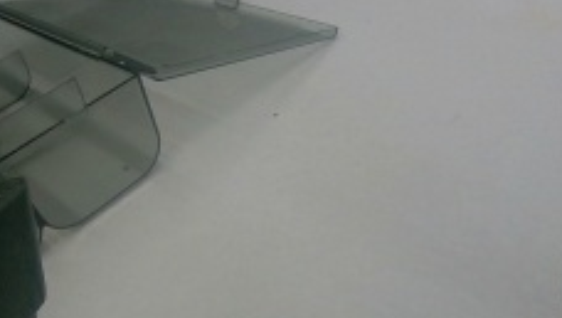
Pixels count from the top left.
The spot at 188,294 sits 0.179 metres from the camera.
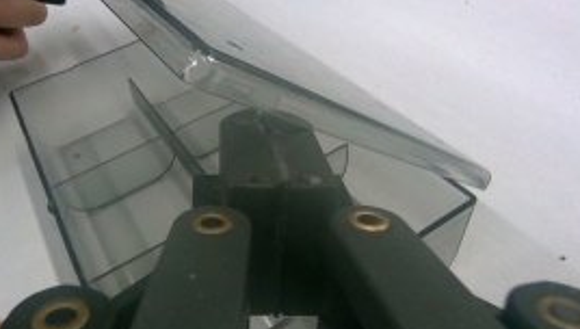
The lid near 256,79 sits 0.096 metres from the camera.
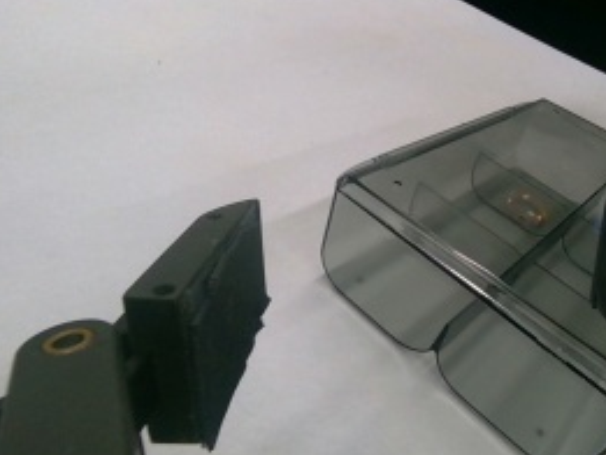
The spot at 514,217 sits 0.272 metres from the camera.
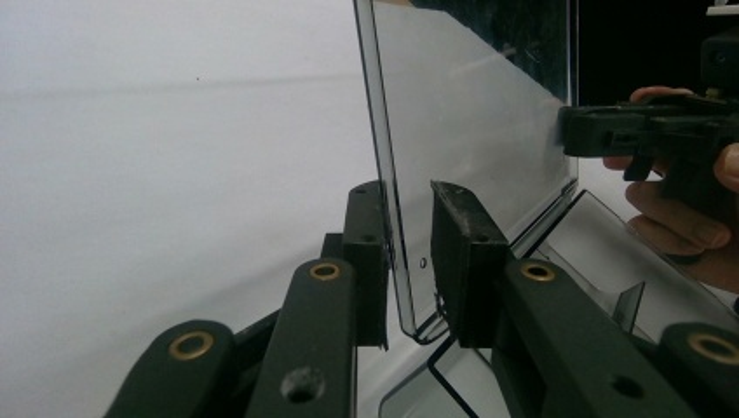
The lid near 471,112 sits 0.142 metres from the camera.
